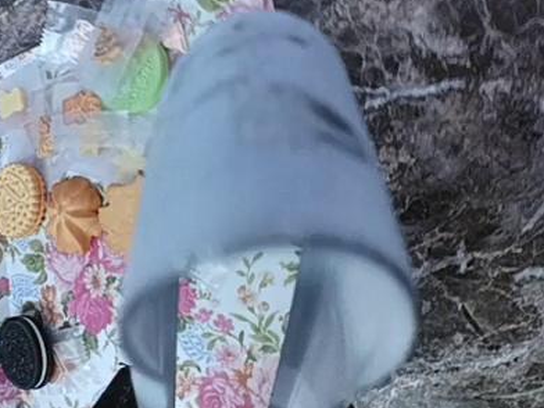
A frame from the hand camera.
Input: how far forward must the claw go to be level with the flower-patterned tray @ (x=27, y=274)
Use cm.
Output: 14.8 centimetres
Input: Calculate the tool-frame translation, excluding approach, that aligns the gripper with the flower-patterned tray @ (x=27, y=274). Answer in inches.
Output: left 4.8 inches, down 4.0 inches
